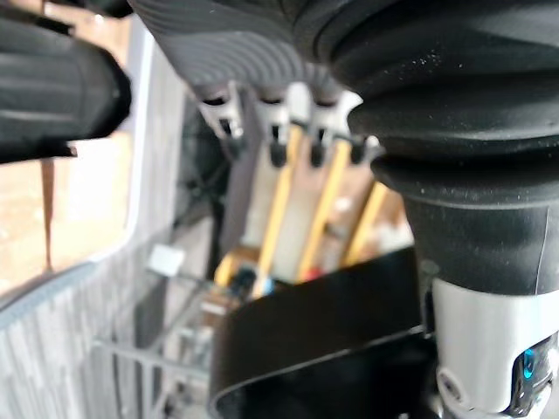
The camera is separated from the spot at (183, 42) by 8 centimeters.
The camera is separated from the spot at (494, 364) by 10 centimeters.
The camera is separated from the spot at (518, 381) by 11 centimeters.
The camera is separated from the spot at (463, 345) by 10 centimeters.
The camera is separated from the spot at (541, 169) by 5 centimeters.
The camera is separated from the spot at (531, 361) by 10 centimeters.
